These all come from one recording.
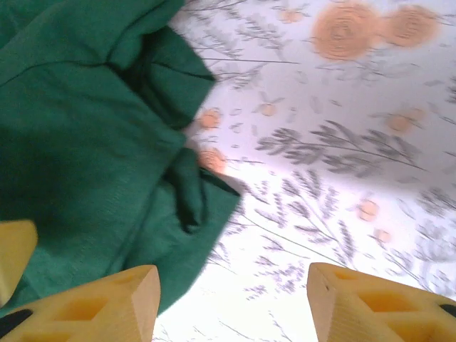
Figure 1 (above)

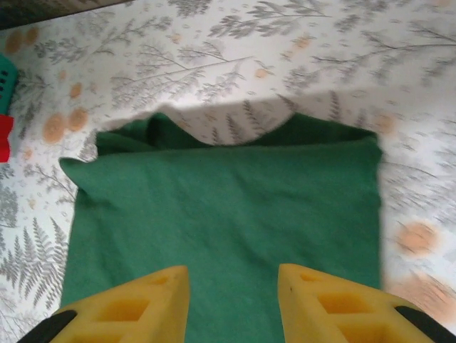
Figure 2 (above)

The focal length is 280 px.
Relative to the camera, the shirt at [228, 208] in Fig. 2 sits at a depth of 0.175 metres.
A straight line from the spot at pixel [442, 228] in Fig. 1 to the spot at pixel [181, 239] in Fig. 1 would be 0.171 metres long.
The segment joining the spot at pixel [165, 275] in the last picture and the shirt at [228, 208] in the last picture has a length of 0.096 metres.
